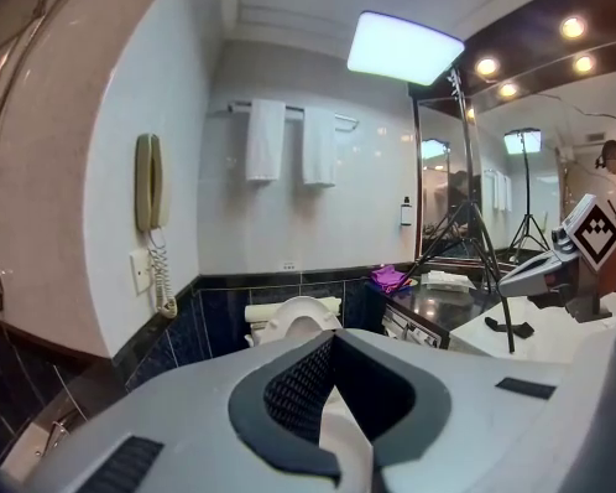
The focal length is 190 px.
Q1. Check which of point (452, 186) and point (416, 333) is farther from the camera.
A1. point (452, 186)

Q2. Which lies at a shorter distance from the camera: point (351, 209) or point (312, 318)?
A2. point (312, 318)

Q3. Please verify whether the lens is less than 50 centimetres from point (384, 248).
A3. no

Q4. Depth ordering question: point (166, 331) in front of point (257, 264) relative to the camera?
A4. yes

